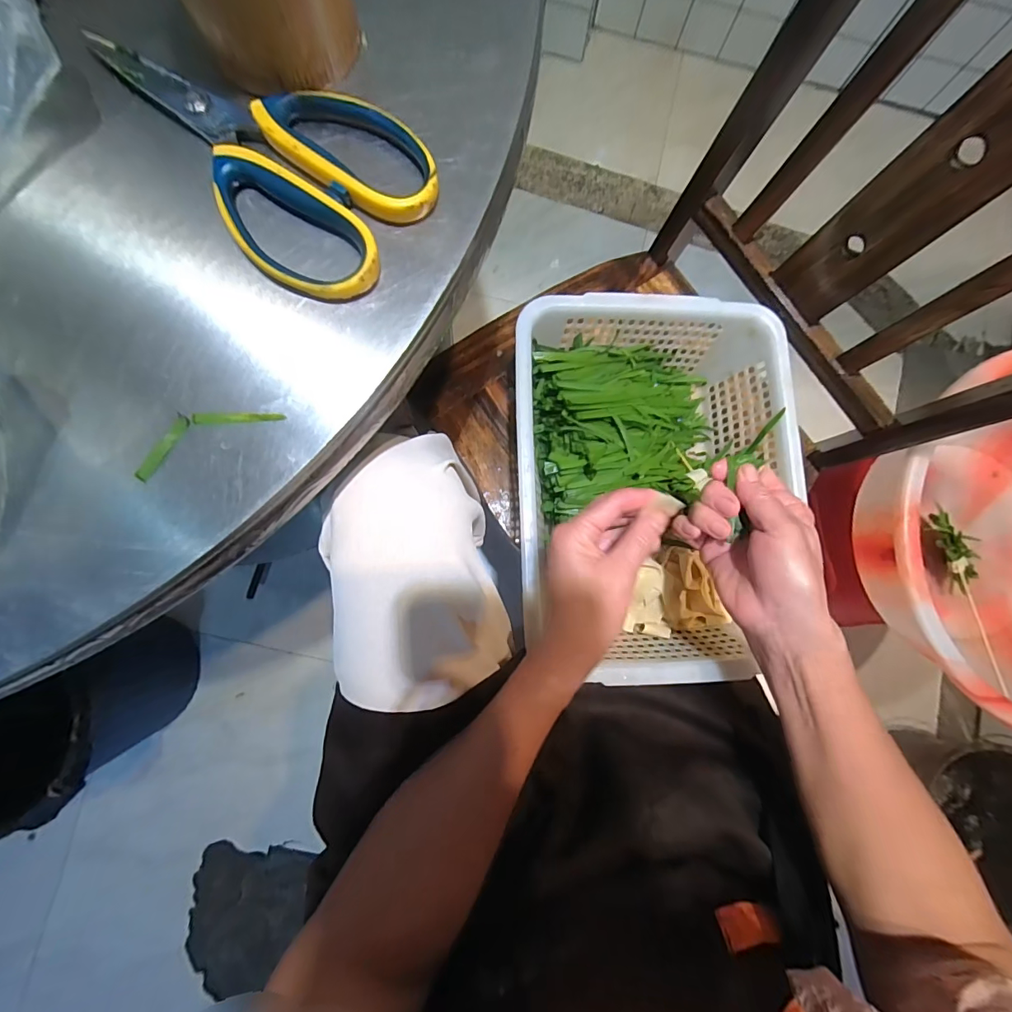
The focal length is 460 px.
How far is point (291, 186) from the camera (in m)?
0.226
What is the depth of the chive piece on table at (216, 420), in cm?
22.2
